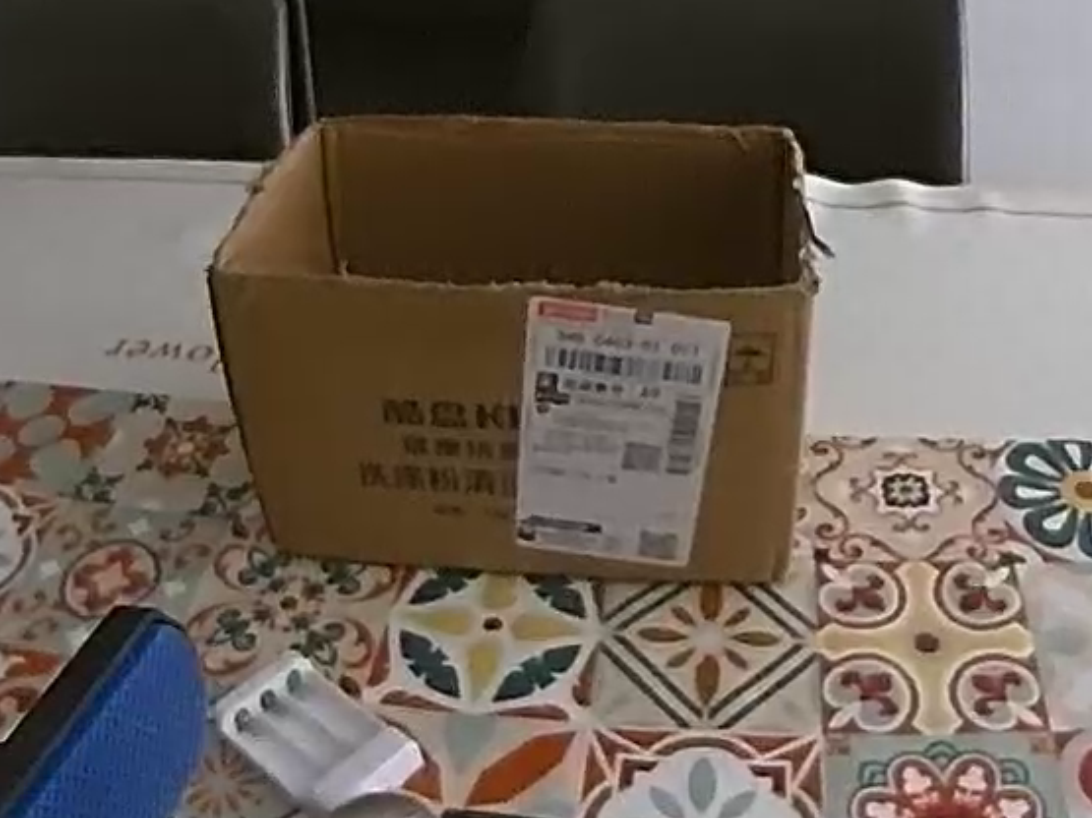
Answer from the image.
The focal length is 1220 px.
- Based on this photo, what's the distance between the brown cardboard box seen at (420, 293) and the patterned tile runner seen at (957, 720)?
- 27.1 centimeters.
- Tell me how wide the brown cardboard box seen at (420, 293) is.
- 23.6 centimeters.
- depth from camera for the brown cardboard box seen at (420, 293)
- 44.8 centimeters.
